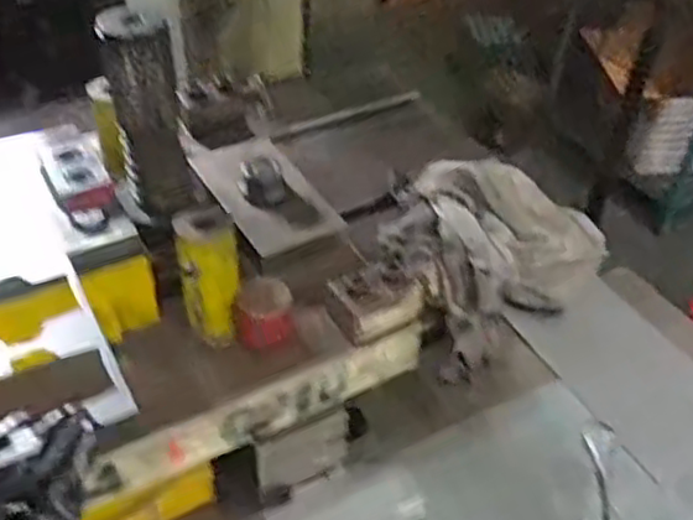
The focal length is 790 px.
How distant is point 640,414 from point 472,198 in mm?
287

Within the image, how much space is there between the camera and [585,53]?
104.65 inches

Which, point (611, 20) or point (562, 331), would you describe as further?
point (611, 20)

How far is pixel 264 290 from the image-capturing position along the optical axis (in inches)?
22.35

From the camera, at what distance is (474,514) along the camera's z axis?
0.628m

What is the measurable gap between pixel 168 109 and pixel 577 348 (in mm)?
444

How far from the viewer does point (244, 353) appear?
57.6 centimetres

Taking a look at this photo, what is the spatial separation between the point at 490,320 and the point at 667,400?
17.8 cm

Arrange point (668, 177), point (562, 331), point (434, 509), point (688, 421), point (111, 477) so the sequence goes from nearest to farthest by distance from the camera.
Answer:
1. point (111, 477)
2. point (434, 509)
3. point (688, 421)
4. point (562, 331)
5. point (668, 177)

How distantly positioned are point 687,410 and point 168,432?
1.525 feet

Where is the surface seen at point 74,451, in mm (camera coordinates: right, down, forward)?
(-140, 99, 409)

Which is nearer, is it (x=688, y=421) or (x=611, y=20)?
(x=688, y=421)

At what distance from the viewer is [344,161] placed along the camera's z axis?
1026 mm

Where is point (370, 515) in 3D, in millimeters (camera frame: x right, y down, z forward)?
(19, 201, 620)

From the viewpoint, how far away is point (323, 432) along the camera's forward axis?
611 millimetres

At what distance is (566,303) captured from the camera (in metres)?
0.799

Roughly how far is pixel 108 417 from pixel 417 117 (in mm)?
735

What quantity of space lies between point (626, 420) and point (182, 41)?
0.719 m

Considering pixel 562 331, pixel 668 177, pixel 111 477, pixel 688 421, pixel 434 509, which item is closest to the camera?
pixel 111 477

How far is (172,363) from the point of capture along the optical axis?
572 millimetres

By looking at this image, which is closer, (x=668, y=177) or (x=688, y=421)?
(x=688, y=421)

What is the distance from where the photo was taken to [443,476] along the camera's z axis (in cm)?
65.2

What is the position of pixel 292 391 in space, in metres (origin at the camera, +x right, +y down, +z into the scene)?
(-0.039, 0.095, 0.568)
